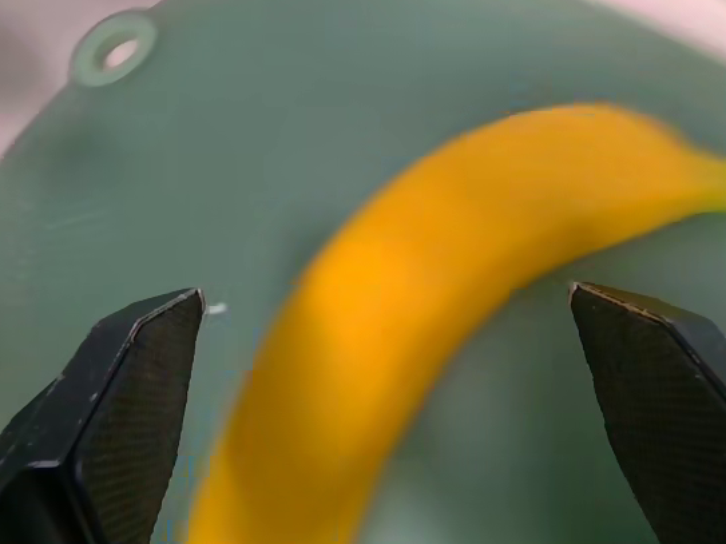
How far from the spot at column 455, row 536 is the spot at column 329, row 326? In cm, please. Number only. 4.8
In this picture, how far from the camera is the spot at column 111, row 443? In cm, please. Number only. 6.1
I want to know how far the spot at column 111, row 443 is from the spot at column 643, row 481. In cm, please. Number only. 7.4
